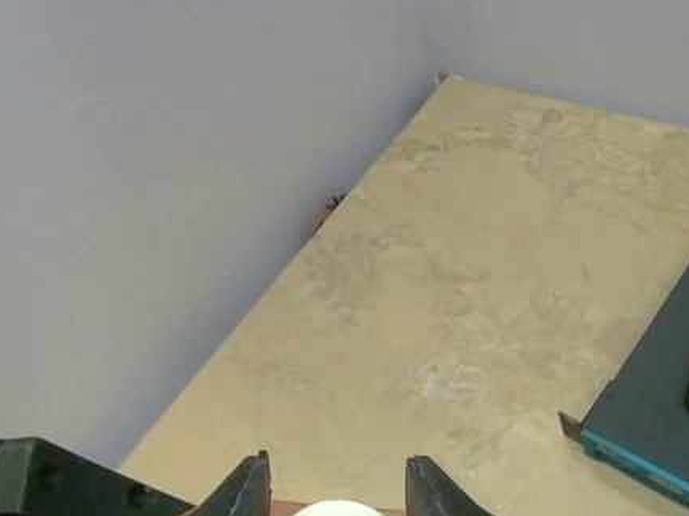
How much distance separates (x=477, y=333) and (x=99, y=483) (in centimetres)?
44.5

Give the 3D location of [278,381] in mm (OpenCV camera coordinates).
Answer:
(-63, 119, 657)

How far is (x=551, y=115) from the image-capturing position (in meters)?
0.739

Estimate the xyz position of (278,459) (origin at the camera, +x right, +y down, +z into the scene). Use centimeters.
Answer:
(-5.9, 18.0, 60.7)

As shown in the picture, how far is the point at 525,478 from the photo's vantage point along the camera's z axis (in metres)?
0.517

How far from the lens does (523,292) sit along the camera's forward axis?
619mm

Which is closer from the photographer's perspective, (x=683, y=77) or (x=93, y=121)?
(x=93, y=121)

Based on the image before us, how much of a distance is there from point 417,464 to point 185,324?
59.8 cm

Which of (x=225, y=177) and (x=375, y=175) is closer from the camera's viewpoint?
(x=225, y=177)

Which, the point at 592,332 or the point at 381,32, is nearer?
the point at 592,332

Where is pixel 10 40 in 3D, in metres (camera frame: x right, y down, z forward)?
(-0.242, -0.157, 0.511)

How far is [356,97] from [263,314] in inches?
10.17

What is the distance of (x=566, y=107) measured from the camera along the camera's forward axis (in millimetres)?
737

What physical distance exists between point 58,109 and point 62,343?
8.05 inches

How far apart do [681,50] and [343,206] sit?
1.174 ft

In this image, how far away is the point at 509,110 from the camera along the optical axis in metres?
0.764

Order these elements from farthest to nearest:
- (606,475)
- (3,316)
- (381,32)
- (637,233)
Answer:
(381,32) > (637,233) > (3,316) > (606,475)

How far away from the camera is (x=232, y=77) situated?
65.2 cm

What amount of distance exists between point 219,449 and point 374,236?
265mm

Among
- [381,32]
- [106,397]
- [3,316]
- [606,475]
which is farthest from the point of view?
[381,32]

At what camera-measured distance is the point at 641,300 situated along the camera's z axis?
22.51 inches

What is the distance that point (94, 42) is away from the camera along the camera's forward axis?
1.820 feet

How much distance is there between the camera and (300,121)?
725mm
